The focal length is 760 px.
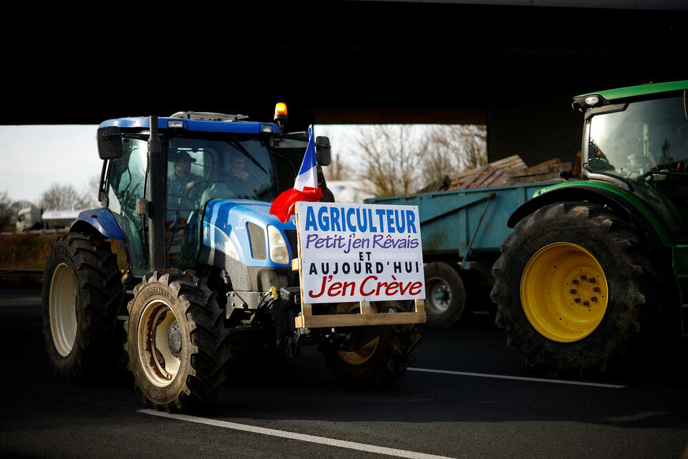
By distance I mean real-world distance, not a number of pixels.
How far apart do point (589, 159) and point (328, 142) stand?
273 cm

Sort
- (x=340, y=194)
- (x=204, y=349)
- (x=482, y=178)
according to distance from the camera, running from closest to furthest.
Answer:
(x=204, y=349), (x=482, y=178), (x=340, y=194)

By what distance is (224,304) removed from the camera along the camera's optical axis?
699cm

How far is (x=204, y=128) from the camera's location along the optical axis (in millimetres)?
7184

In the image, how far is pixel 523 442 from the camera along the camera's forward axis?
5.02 m

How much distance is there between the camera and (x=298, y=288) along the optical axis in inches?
244

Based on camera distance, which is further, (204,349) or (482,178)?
(482,178)

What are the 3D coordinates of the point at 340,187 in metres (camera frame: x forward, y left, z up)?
(53.75, 0.22, 2.98)

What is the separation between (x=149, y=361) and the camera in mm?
6324

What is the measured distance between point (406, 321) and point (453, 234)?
633 cm

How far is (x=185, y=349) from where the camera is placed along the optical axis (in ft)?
19.1

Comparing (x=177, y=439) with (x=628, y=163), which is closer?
(x=177, y=439)

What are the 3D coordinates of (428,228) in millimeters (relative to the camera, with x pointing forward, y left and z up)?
(12930, -1450, 12)

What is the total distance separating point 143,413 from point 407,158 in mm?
34711

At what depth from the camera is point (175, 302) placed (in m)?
5.93

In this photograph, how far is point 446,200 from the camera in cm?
1259

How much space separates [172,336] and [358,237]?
1721 millimetres

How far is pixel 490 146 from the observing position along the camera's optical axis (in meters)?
22.6

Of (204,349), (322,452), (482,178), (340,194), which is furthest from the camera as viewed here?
(340,194)

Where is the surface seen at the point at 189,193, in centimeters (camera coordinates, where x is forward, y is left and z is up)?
(716, 146, 34)

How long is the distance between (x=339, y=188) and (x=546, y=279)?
46.8m

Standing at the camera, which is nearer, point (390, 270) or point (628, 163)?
point (390, 270)

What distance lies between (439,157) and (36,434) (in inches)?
1416
